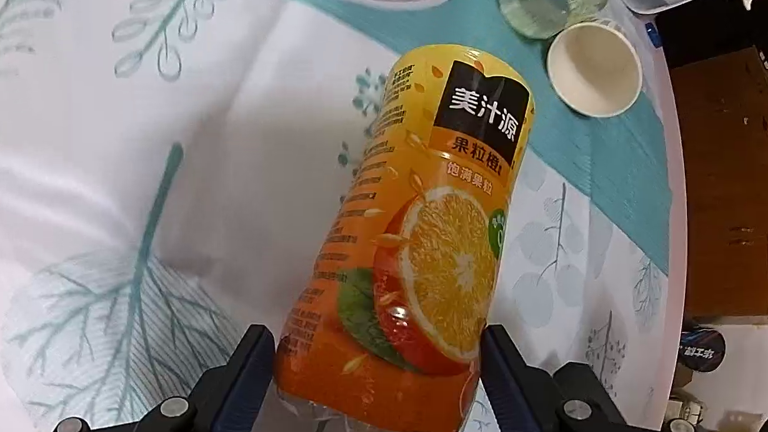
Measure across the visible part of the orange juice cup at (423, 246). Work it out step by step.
Actual span ≈ 5.1 cm
Endpoints: (337, 214), (497, 274)
Span in the image = √((497 − 337)² + (274 − 214)²) = 171 px
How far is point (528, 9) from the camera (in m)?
0.213
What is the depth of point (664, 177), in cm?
38.8
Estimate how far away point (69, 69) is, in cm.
10.1
